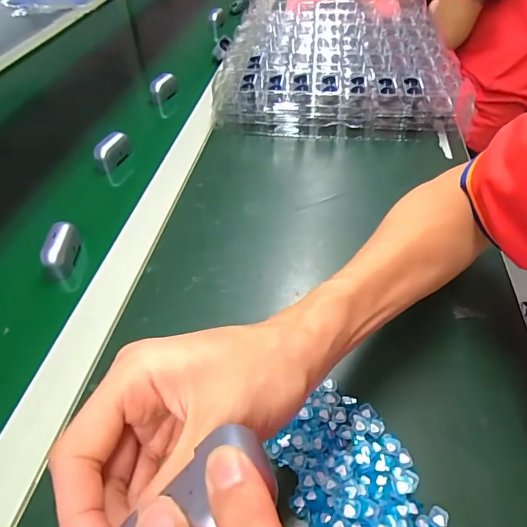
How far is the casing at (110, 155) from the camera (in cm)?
54.1
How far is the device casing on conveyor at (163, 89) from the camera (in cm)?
66.6
